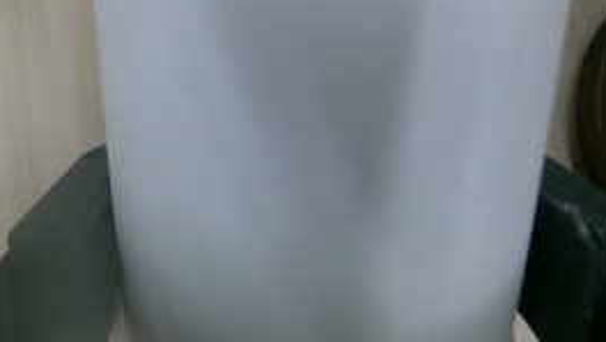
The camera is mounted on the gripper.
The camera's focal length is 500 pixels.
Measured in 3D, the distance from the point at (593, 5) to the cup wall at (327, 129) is 164 millimetres.
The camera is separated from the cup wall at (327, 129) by 53 millimetres.
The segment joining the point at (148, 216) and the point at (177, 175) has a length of 9 millimetres.
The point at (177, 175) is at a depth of 58 millimetres.
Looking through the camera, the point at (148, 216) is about 63 millimetres away.
